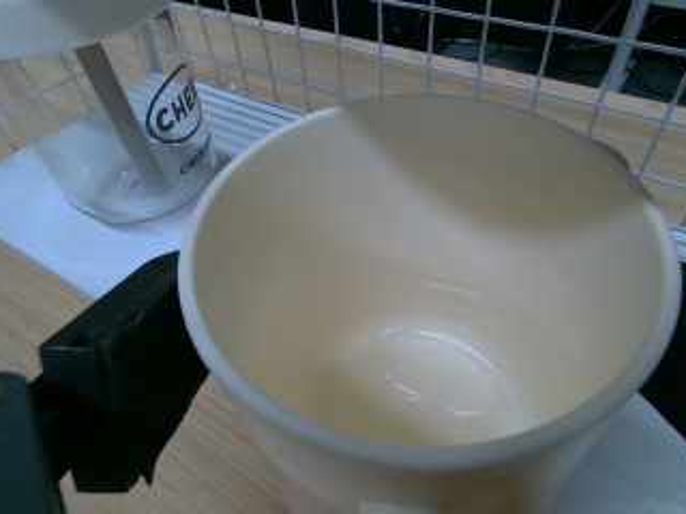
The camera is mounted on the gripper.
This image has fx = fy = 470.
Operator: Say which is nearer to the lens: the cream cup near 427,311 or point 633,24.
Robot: cream cup near 427,311
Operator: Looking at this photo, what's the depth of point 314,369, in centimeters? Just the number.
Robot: 13.5
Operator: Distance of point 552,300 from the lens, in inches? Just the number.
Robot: 4.1
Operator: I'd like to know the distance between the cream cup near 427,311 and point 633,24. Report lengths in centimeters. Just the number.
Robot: 162.9
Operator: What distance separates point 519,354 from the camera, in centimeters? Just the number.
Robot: 12.2
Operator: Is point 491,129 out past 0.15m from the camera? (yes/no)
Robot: No.
